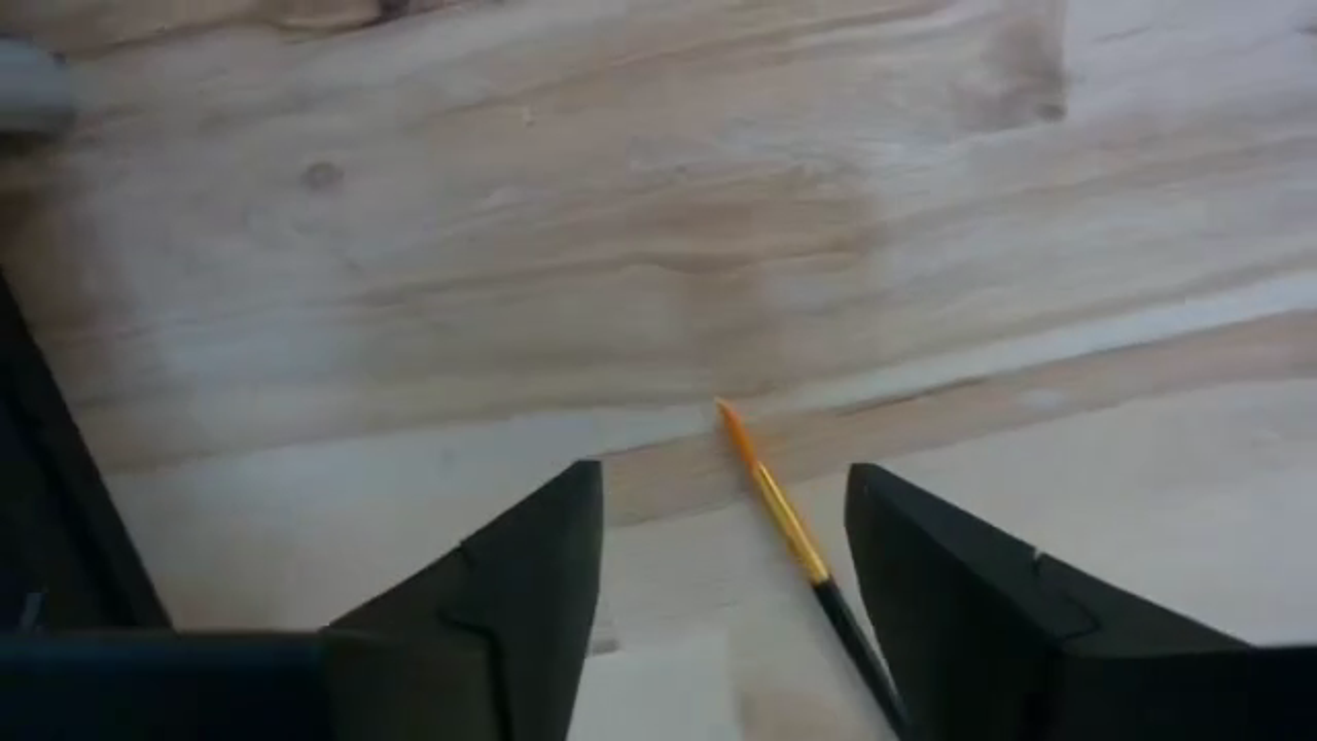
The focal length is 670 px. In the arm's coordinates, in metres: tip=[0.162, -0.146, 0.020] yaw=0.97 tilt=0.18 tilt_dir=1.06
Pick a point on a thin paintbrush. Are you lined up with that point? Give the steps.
Thin paintbrush: at (793, 540)
Going straight down, the gripper lands at: (698, 444)
Offset right in the image: about 0.020 m
Offset up in the image: about -0.022 m
Image right, in the arm's axes = (cos(yaw), sin(yaw)) = (cos(0.97), sin(0.97)) = (0.565, 0.825)
Image up, in the arm's axes = (-sin(yaw), cos(yaw)) = (-0.825, 0.565)
Move = offset right * image right + offset up * image up = 0.020 * (0.565, 0.825) + (-0.022) * (-0.825, 0.565) = (0.029, 0.004) m
Target = tip + move = (0.162, -0.146) + (0.029, 0.004) = (0.191, -0.142) m
Length of the move = sqrt(0.029^2 + 0.004^2) = 0.029 m
Lined up (within 0.02 m)? 0.029 >= 0.02, so no
